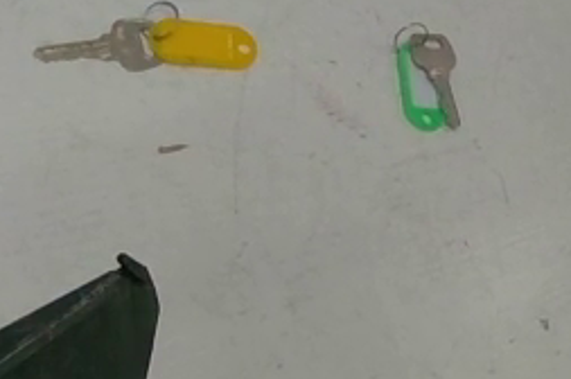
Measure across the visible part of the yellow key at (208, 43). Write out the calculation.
Actual size ≈ 4.8 cm
Endpoints: (149, 38), (257, 48)
Size in the image = √((257 − 149)² + (48 − 38)²) = 108 px
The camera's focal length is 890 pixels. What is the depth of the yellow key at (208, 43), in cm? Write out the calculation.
Depth = focal length × actual size ÷ size in the image = 890 × 4.8 ÷ 108 = 39.6 cm
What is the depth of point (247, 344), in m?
0.358
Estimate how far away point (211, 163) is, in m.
0.383
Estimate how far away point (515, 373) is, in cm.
39.6
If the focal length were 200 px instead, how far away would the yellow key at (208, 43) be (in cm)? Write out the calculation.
Depth = focal length × actual size ÷ size in the image = 200 × 4.8 ÷ 108 = 8.9 cm
